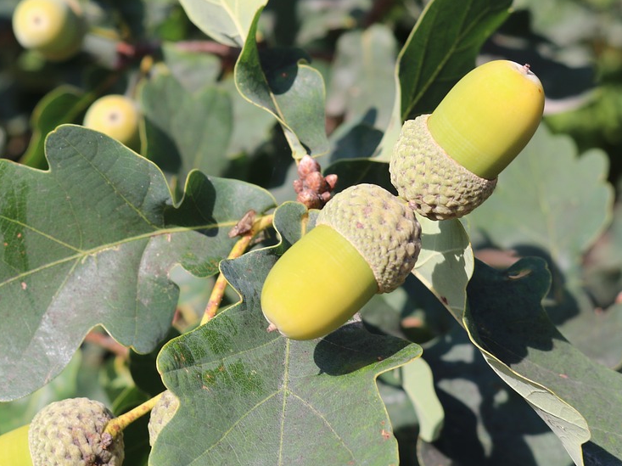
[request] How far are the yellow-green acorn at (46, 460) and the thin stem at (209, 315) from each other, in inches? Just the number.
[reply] 1.4
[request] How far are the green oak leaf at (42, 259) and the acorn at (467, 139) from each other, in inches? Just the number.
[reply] 3.0
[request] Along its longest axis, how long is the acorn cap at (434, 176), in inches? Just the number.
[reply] 0.6
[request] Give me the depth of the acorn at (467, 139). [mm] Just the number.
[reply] 180
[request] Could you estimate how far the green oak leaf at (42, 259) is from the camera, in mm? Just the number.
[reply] 204
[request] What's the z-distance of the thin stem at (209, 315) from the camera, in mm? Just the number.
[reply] 202
